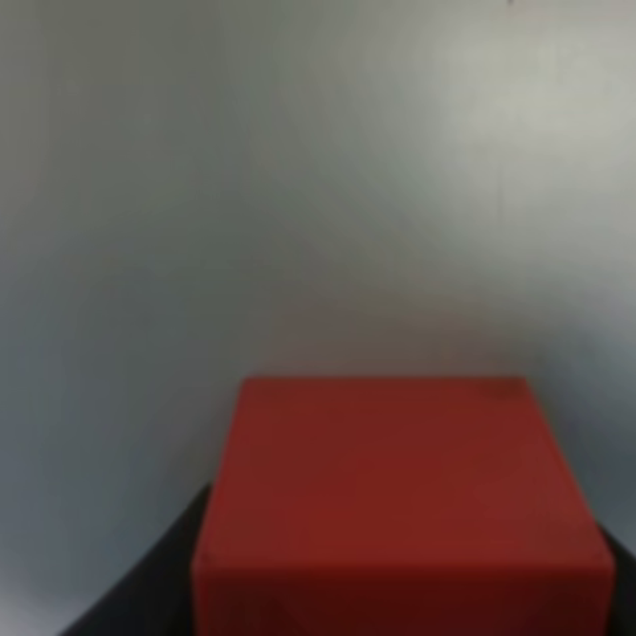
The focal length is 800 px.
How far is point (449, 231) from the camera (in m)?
0.11
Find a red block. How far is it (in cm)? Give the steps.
Pixel: (380, 506)
Edge pixels: (210, 507), (586, 507)
Size in pixels = 586 - 210 = 376 px
Actual size ≈ 4.1 cm
Distance = focal length × actual size / size in pixels = 800 × 4.1 / 376 = 8.7 cm
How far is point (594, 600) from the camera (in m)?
0.08
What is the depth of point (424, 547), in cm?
8.0
